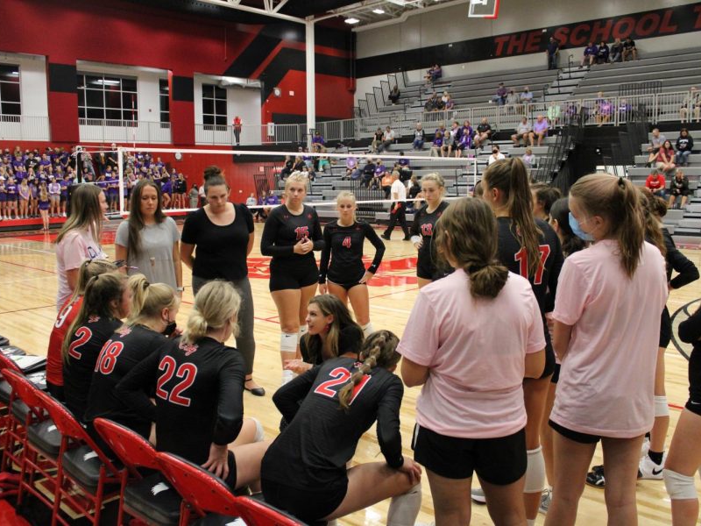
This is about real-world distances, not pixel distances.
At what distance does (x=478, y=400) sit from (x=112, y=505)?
2366mm

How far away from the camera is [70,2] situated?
79.2ft

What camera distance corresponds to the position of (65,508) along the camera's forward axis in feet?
11.5

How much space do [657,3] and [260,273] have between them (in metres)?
21.6

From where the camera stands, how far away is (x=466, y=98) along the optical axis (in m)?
28.1

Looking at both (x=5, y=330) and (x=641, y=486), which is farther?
(x=5, y=330)

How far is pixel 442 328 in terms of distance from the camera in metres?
2.08

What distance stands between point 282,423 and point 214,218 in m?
2.14

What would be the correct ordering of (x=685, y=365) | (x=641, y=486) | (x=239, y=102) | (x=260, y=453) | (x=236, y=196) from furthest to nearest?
(x=239, y=102)
(x=236, y=196)
(x=685, y=365)
(x=641, y=486)
(x=260, y=453)

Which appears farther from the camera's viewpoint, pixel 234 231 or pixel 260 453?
pixel 234 231

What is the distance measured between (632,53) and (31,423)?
85.8 ft

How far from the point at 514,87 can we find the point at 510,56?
2.68 meters

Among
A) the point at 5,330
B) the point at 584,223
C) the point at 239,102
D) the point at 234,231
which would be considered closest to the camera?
the point at 584,223

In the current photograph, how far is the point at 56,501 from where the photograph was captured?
309cm

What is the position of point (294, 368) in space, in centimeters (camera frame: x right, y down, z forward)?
(-29, 55, 326)

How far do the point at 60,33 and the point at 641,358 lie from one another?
2658 cm

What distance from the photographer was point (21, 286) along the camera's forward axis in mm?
10476

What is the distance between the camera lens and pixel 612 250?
2.26m

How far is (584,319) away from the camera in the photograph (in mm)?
2315

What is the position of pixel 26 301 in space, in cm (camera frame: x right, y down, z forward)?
(-476, 56, 922)

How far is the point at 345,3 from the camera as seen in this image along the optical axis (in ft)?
79.0

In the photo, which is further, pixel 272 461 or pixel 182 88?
pixel 182 88

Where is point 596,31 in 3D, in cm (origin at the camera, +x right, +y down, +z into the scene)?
(1038, -979, 2635)
